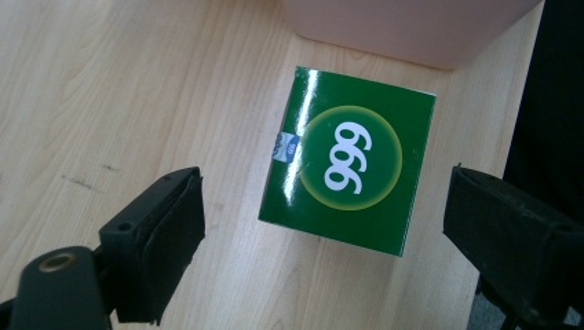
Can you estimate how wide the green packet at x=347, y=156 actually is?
7.2 cm.

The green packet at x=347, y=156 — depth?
14.9 cm.

